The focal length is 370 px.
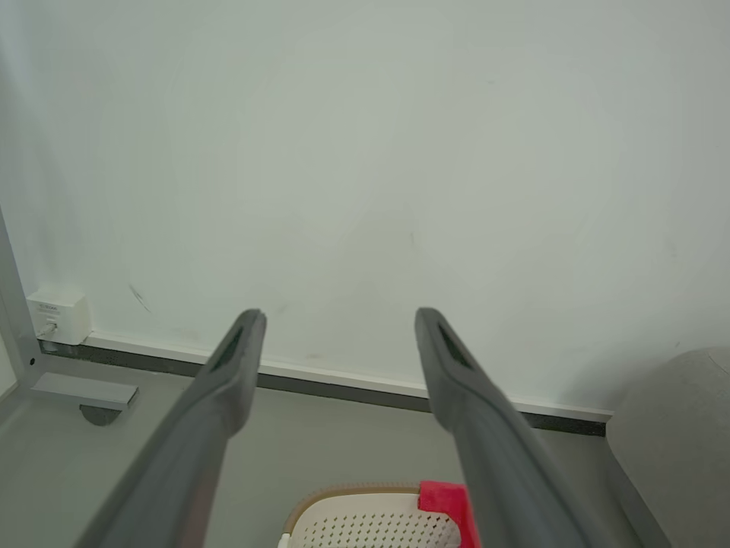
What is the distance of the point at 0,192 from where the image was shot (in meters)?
0.559

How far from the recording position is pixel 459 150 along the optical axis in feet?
1.862

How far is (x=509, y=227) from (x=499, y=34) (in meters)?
0.272

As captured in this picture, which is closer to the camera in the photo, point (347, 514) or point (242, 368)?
point (242, 368)

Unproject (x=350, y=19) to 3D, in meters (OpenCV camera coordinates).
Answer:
(-0.020, -0.332, 0.489)

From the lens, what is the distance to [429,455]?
27.41 inches

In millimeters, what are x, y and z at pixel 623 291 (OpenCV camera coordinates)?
(455, 32, 683)

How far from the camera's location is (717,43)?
0.516 m

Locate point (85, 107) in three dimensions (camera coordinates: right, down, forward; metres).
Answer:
(-0.416, -0.250, 0.514)

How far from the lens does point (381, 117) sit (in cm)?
54.3

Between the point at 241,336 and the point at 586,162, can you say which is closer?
the point at 241,336

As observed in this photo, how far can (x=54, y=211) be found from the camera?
1.901 feet

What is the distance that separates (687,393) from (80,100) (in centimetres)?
99.6

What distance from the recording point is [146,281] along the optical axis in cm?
64.2

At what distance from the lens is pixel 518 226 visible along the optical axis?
0.623 meters

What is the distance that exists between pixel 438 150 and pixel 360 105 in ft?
0.430

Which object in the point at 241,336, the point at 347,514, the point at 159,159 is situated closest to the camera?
the point at 241,336

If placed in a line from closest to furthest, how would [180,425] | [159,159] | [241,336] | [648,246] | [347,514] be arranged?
1. [180,425]
2. [241,336]
3. [347,514]
4. [159,159]
5. [648,246]

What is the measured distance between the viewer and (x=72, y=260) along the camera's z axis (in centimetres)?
61.8

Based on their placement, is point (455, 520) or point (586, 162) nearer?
point (455, 520)

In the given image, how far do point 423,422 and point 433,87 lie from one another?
2.012ft

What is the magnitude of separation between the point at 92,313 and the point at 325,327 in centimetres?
46.1

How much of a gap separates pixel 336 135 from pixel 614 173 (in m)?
0.425
